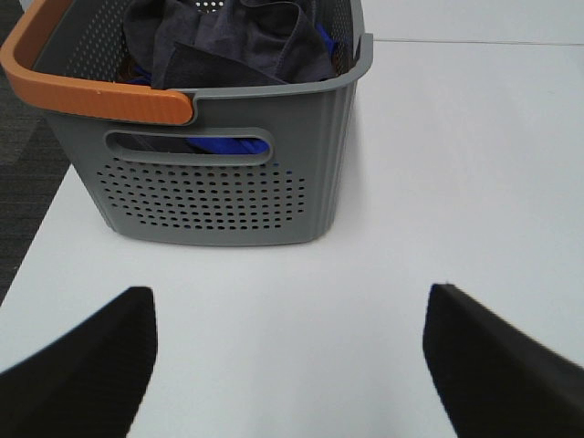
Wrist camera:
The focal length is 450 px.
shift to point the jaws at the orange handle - left: 12.5 centimetres, up: 3.4 centimetres
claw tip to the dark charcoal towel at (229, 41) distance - 43.3 centimetres
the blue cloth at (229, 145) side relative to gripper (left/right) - left
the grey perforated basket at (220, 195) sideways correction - left: 5.4 centimetres
